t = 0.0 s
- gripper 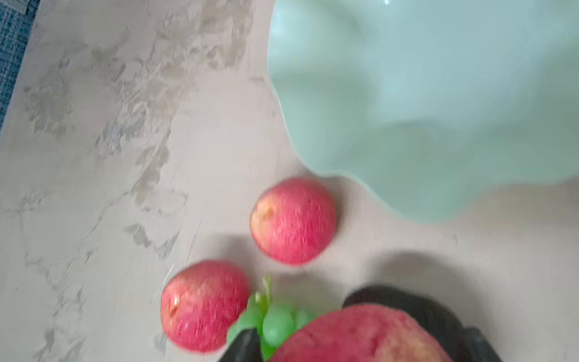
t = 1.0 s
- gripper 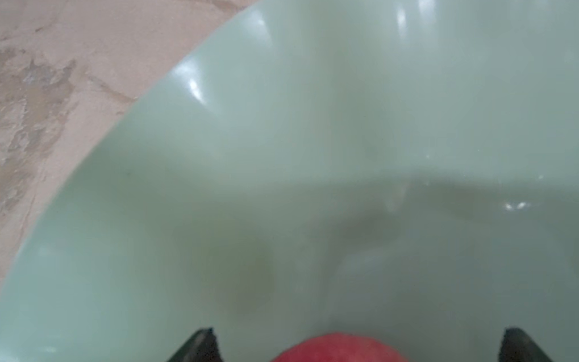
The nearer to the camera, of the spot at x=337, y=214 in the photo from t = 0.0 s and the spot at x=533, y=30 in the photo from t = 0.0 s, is the spot at x=533, y=30 in the photo from t = 0.0 s.
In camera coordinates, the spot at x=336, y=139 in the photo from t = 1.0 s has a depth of 0.126 m.
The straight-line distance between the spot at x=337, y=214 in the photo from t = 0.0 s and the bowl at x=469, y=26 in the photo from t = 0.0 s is 0.155 m.
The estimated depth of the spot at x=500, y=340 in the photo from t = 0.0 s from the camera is 0.208 m.
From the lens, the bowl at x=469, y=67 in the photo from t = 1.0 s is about 0.100 m away.
